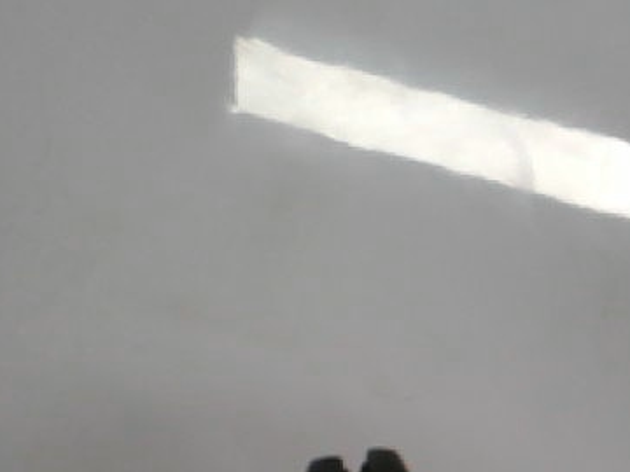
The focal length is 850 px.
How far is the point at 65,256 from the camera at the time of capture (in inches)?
8.07

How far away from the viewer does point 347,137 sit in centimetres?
22.2

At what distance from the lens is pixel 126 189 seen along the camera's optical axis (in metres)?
0.211

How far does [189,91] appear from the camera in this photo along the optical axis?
22.1 centimetres

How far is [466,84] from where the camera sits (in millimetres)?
228

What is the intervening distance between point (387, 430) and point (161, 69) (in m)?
0.107

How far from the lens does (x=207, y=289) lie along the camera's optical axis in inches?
8.20

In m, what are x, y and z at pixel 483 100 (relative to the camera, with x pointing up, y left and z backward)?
(0.036, -0.045, -0.227)

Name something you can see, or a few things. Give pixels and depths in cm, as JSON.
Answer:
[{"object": "board", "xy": [53, 324], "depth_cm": 20.2}]

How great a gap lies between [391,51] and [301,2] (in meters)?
0.027

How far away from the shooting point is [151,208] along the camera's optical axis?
21.1 cm

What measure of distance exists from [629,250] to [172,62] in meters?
0.126

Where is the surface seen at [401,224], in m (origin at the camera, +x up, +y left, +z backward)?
(0.003, -0.022, -0.217)

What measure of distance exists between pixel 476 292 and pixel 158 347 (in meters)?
0.079

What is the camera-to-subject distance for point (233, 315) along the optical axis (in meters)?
0.207
